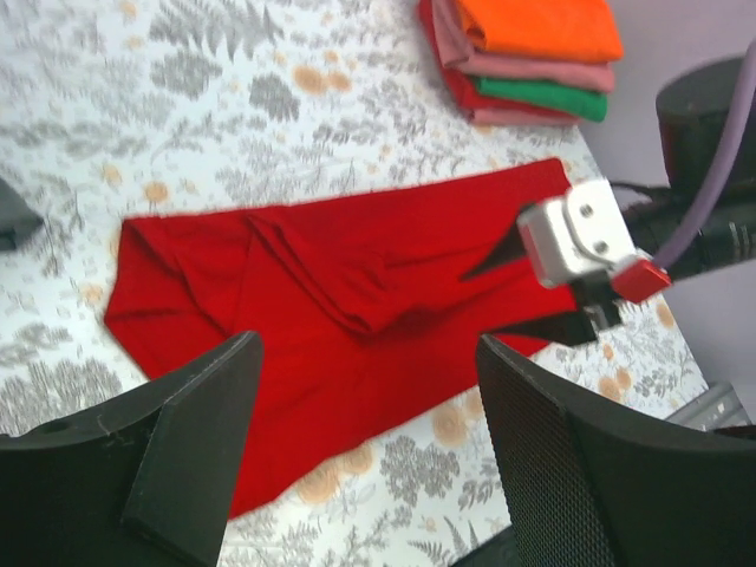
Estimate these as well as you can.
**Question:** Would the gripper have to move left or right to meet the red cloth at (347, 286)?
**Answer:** Left.

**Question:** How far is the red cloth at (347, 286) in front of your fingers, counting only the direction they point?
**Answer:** 0.201 m.

